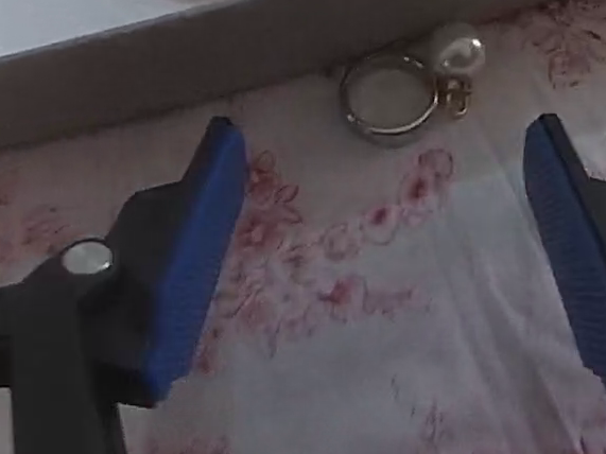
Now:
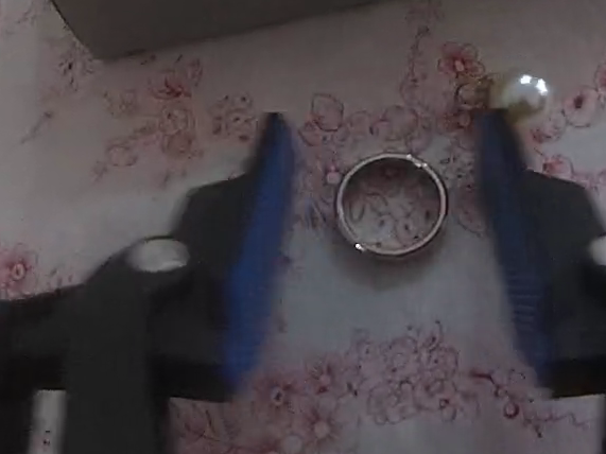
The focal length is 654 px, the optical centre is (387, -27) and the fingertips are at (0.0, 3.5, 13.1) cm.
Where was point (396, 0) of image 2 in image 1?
[203, 104]
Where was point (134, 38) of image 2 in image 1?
out of view
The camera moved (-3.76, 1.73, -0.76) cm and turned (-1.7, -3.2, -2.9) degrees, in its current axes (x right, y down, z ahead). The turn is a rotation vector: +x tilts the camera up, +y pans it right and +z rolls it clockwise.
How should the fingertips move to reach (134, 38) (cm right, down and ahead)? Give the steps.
Same point in image 1: out of view, so can't triangulate
Estimated depth ≈ 13.6 cm
Right of the camera ≈ -5.6 cm
Down from the camera ≈ 1.4 cm
From the fingertips = (right, down, depth) - fingertips = (-5.6, 1.4, 13.6) - (0.0, 3.5, 13.1) = (-5.6, -2.1, 0.5) cm
Between the fingers? no
